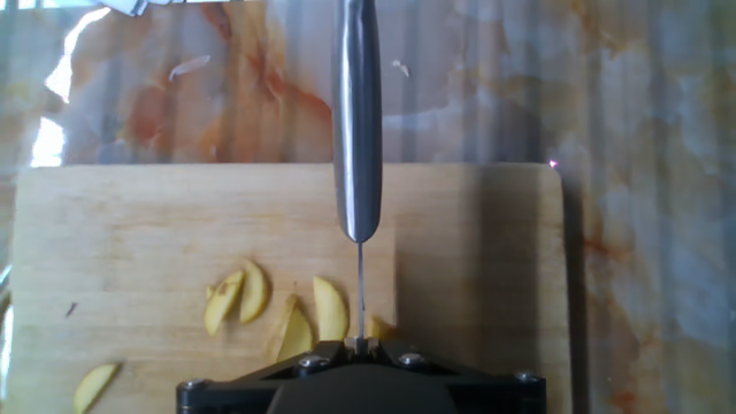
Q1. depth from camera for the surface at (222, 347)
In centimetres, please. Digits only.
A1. 30.4

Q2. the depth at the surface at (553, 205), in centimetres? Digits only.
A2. 31.2

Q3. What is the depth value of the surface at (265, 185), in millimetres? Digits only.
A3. 319

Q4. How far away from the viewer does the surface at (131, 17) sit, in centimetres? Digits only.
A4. 36.0

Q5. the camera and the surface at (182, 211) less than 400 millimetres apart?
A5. Yes

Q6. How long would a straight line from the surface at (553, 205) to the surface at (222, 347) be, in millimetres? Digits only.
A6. 213

